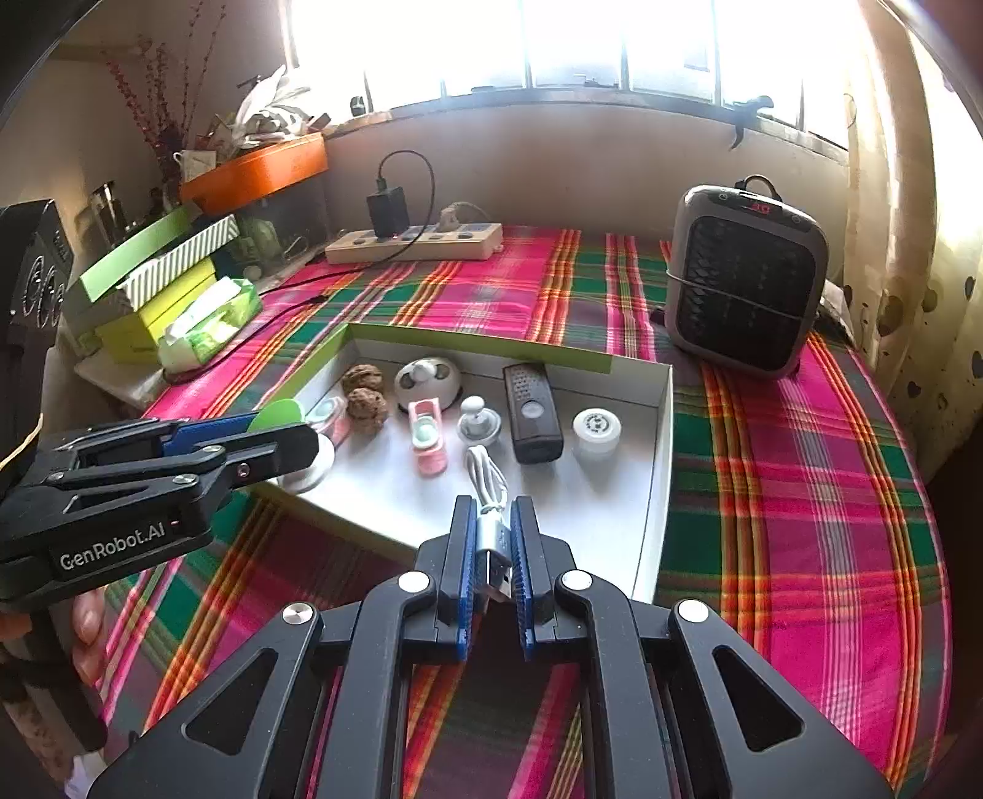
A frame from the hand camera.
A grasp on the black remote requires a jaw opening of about 0.026m.
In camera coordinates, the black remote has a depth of 0.196m.
